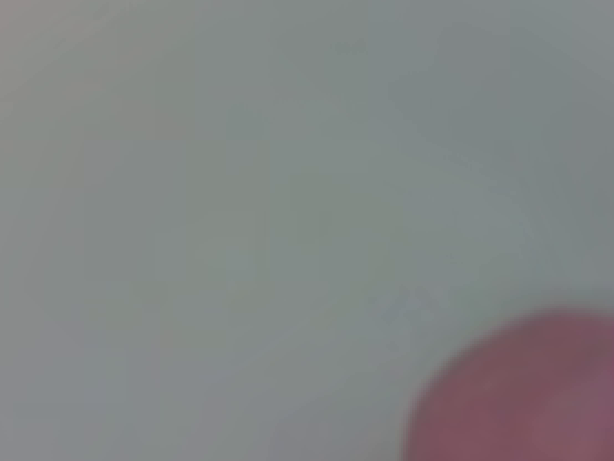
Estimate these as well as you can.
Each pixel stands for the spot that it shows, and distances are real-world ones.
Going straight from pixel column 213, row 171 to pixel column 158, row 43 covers 0.04 m.
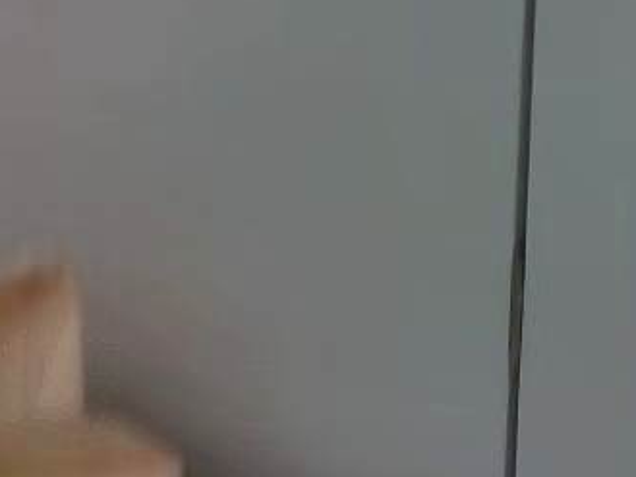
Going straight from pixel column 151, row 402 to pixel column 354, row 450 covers 0.11 m.
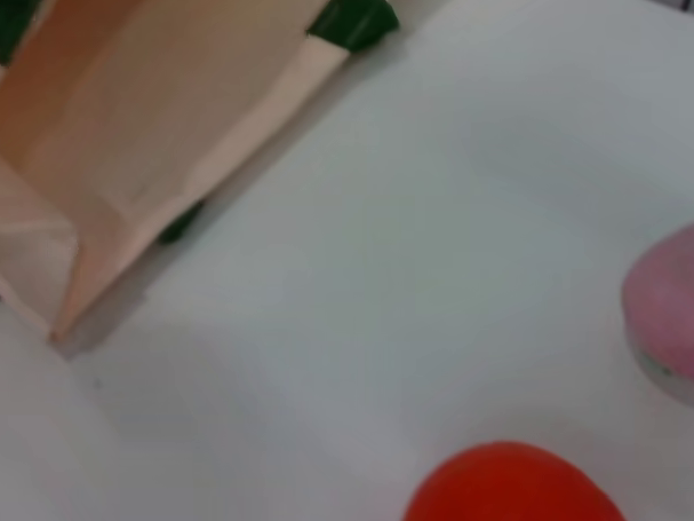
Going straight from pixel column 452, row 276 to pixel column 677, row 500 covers 0.13 m.
